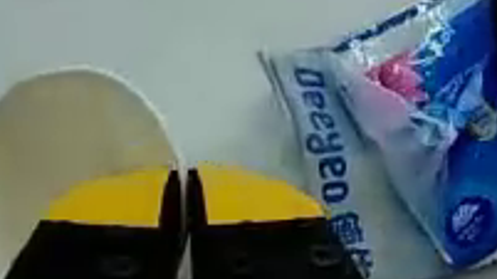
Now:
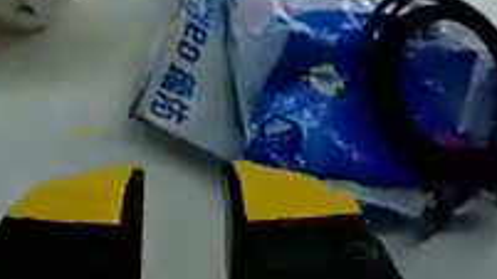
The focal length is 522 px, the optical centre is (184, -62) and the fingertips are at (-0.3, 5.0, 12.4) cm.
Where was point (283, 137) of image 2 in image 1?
[474, 222]
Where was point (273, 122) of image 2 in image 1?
[458, 211]
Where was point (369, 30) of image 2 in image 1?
out of view
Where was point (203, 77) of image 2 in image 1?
[363, 206]
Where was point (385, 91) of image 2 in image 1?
out of view
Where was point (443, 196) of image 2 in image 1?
out of view
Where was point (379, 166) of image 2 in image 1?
out of view
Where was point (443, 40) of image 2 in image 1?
out of view
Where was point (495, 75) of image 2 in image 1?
out of view
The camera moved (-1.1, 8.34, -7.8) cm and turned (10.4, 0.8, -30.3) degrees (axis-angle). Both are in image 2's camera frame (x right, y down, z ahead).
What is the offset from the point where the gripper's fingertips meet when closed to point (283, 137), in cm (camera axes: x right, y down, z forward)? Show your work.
In image 1: (474, 222)
Lens distortion: too large to triangulate
Depth ≈ 20.2 cm
Right of the camera ≈ 4.1 cm
Down from the camera ≈ 8.2 cm
Offset = (right, down, depth) − fingertips = (4.1, 8.2, 20.2) − (-0.3, 5.0, 12.4) = (4.4, 3.2, 7.8) cm
Would the fingertips close on that exact spot? no
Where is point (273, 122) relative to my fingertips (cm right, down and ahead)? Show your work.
In image 1: (458, 211)
Lens distortion: too large to triangulate
Depth ≈ 20.6 cm
Right of the camera ≈ 3.7 cm
Down from the camera ≈ 7.7 cm
Offset = (right, down, depth) − fingertips = (3.7, 7.7, 20.6) − (-0.3, 5.0, 12.4) = (4.0, 2.7, 8.2) cm
Would the fingertips close on that exact spot? no
